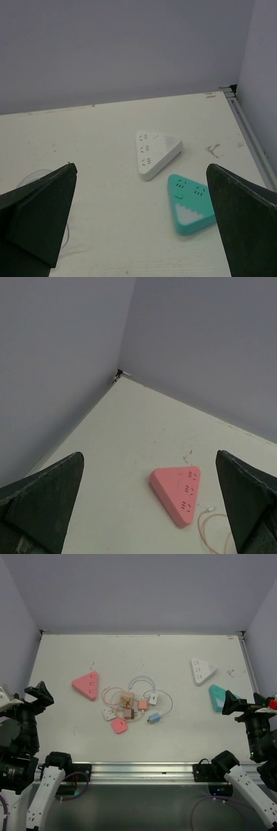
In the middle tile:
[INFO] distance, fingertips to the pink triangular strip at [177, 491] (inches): 15
